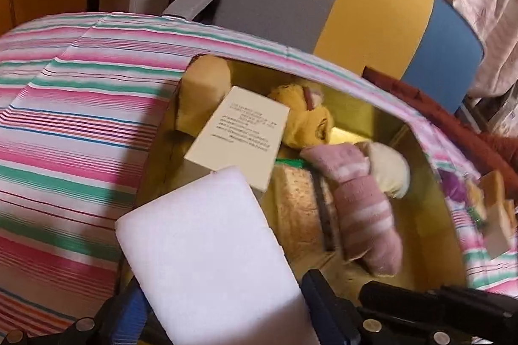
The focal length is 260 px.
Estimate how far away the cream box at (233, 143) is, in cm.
16.4
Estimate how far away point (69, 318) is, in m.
0.135
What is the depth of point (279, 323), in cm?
9.5
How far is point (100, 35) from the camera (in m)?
0.314
